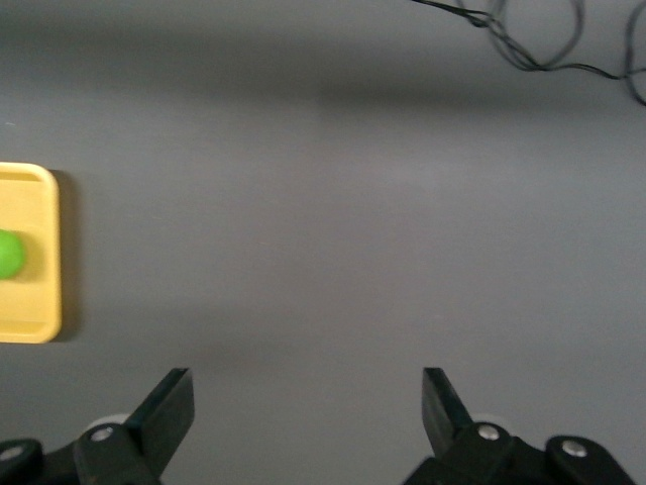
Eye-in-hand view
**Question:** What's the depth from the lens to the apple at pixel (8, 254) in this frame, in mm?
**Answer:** 547 millimeters

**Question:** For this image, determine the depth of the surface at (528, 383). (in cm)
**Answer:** 62.5 centimeters

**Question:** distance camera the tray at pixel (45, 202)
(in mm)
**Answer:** 558 millimeters

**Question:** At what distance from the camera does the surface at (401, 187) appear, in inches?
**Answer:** 23.3 inches

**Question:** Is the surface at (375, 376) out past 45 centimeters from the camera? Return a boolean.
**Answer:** True

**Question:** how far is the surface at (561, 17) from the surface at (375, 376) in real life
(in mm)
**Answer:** 609 millimeters

